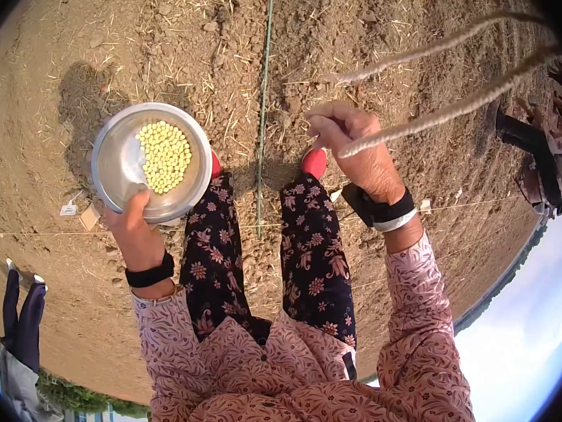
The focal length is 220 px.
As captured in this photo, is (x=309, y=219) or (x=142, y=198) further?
(x=309, y=219)

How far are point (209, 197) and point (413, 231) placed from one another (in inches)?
22.80

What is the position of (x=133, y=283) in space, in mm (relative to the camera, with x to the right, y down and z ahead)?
(-185, 92, 214)

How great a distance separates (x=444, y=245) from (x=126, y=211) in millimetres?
2632

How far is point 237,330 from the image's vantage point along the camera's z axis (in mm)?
380

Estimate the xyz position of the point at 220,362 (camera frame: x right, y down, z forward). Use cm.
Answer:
(-12.0, 30.8, 34.6)

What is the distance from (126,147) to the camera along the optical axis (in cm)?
21.1

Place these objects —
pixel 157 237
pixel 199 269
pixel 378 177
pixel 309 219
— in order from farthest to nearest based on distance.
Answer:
pixel 309 219 > pixel 199 269 > pixel 157 237 > pixel 378 177

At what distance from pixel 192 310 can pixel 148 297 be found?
203 mm

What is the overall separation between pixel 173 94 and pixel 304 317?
74.7 cm

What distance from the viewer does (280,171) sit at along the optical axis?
85.2 centimetres

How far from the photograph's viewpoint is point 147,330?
21.3 centimetres

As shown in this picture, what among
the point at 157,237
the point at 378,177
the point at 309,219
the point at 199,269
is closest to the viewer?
the point at 378,177

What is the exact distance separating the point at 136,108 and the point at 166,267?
205mm

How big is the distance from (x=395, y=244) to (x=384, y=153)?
0.366 ft

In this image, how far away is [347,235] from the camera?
4.143 ft

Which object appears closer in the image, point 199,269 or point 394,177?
point 394,177

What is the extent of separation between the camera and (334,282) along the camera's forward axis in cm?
44.5

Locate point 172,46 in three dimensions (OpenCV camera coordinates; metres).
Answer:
(-0.332, -0.512, 0.462)

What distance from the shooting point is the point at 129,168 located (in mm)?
230

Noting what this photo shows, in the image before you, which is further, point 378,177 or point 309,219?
point 309,219

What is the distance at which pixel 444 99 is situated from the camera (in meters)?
0.796

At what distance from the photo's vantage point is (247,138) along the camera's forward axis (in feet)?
2.502
